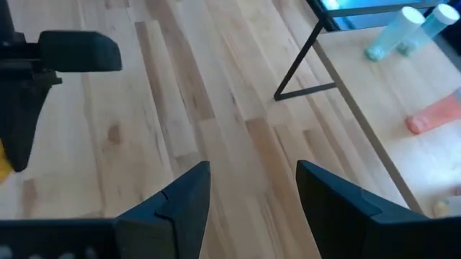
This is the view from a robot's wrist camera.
the fingertips are the origin. camera axes are x right, y down, z forward. where is the pink bottle, in cm? (19.2, -3.6, 11.6)
